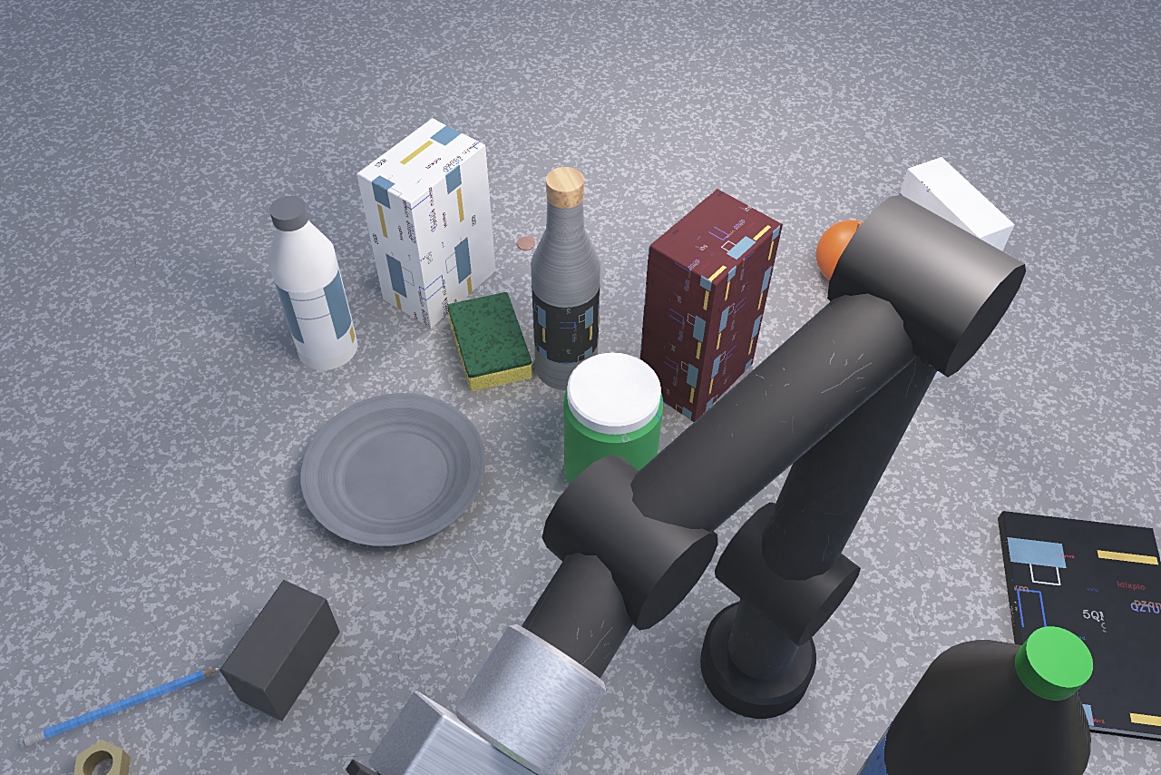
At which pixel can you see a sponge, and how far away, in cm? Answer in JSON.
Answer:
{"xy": [490, 341], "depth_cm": 97.1}

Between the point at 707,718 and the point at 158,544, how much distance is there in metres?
0.476

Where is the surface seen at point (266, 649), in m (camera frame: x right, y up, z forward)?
(-0.228, -0.190, 0.744)

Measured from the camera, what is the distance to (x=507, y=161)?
3.859ft

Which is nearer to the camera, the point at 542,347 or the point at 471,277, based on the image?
the point at 542,347

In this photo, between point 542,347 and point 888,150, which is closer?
point 542,347

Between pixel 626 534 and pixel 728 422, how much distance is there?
3.04 inches

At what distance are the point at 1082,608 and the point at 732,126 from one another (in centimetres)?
66.7

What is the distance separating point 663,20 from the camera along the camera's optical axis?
4.449ft

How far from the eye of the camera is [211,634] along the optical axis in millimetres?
814

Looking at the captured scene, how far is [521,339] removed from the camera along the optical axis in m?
0.972

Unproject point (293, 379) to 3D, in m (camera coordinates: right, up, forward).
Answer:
(-0.273, 0.007, 0.975)

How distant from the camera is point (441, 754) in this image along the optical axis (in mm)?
483

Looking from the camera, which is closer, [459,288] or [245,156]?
[459,288]

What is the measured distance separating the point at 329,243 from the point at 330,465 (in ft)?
0.643

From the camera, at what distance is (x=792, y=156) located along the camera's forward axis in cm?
118.4

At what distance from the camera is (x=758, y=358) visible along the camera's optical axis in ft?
3.264

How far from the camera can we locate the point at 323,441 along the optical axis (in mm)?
911
